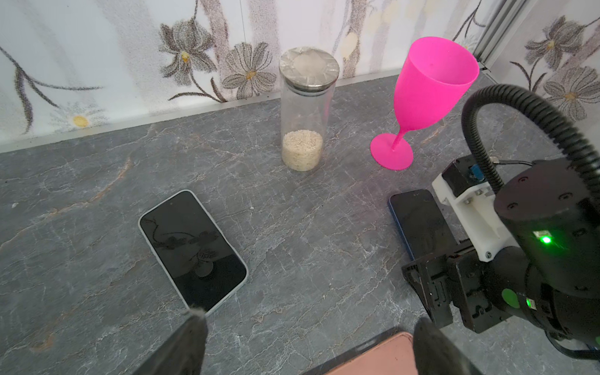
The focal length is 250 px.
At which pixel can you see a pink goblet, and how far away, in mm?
[429, 92], 282 mm

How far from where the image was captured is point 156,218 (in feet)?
1.10

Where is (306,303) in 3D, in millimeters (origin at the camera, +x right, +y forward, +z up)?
(9, 303, -129)

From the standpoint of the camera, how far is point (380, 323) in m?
0.30

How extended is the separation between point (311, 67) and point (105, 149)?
1.104 feet

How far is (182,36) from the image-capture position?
1.281 ft

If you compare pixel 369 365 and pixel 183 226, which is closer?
pixel 369 365

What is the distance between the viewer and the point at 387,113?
0.48 meters

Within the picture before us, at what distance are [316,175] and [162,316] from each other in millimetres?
258

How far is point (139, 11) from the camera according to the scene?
34.9cm

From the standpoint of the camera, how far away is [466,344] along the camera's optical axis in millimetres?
290

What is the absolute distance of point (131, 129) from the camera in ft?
1.37

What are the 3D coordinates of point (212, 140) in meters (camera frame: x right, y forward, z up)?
(-0.143, 0.419, 0.073)

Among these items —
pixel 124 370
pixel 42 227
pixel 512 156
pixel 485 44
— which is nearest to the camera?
pixel 124 370

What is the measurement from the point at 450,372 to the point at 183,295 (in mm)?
291

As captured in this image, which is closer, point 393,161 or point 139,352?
point 139,352

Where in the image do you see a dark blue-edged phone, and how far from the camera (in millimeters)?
[419,222], 355 millimeters

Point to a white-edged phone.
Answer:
[193, 249]

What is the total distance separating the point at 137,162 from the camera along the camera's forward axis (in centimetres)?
38.9

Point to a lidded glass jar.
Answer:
(303, 116)

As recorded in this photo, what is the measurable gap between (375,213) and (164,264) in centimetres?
28.3
